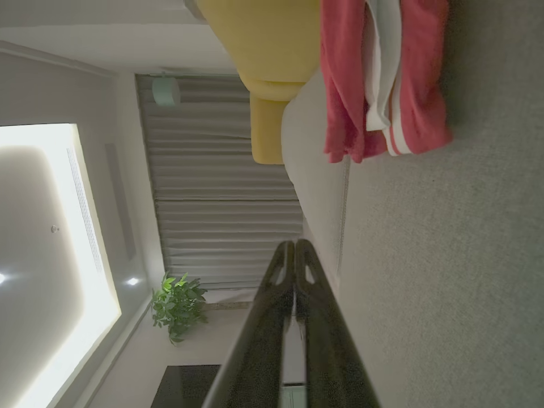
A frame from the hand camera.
How far does the camera sit from pixel [102, 96]?
Answer:
10.8 ft
How much distance separates the camera from pixel [132, 177]?
Answer:
12.4 ft
Say the depth of pixel [135, 54].
Answer:
7.9 ft
What's the distance to pixel [144, 226] from the camera position?
Answer:
13.0 ft
What depth would a depth sensor at the camera report for pixel [481, 290]?
Answer:
0.5 ft
I'm wondering how far pixel [481, 290] is from pixel [135, 54].
Answer:
9.4 ft
